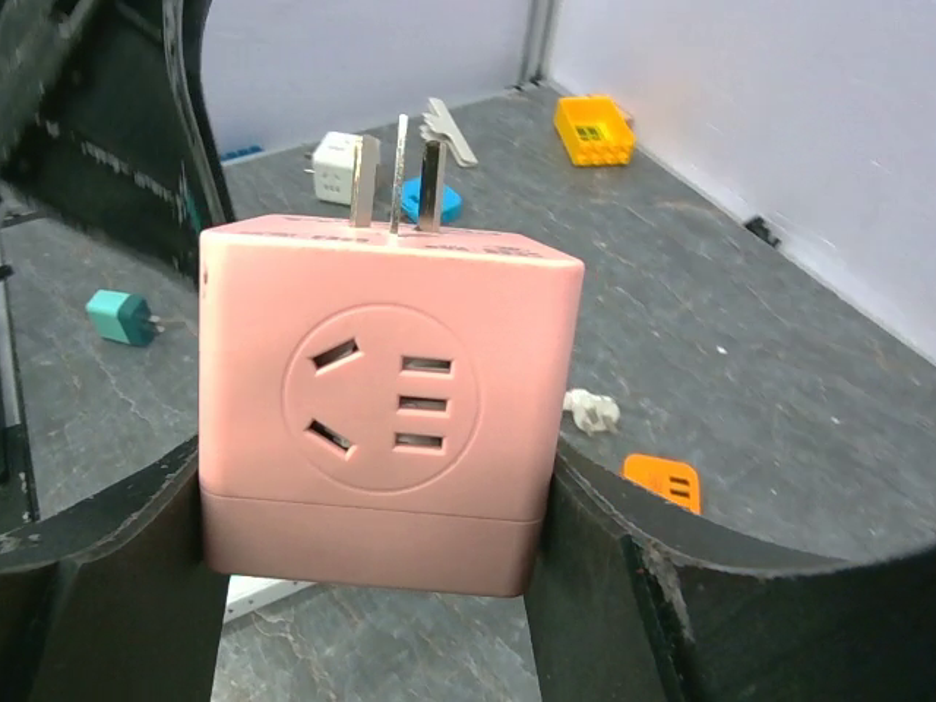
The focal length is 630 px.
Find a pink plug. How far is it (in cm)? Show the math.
Position in the image: (386, 335)
Edge pixels: (200, 337), (567, 367)
Span in pixels = sqrt((567 - 200)^2 + (367 - 337)^2) = 368 px
Actual span: about 5.7 cm
Distance = focal length * actual span / span in pixels = 630 * 5.7 / 368 = 9.8 cm
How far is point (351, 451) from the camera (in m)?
0.10
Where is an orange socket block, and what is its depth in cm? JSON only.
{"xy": [666, 476], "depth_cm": 42.8}
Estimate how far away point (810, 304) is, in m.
0.58
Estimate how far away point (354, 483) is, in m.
0.10
